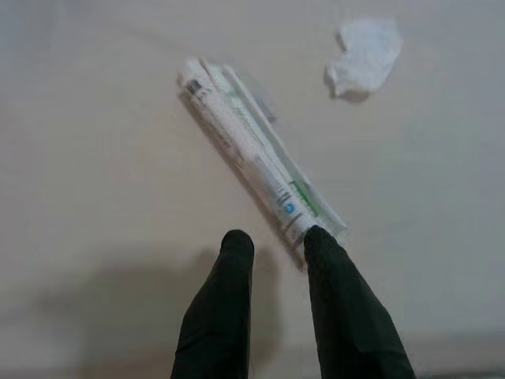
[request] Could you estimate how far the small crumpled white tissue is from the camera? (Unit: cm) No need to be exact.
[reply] 20
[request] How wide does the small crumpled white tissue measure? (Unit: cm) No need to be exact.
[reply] 3
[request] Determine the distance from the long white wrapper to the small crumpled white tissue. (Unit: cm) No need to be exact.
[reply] 10
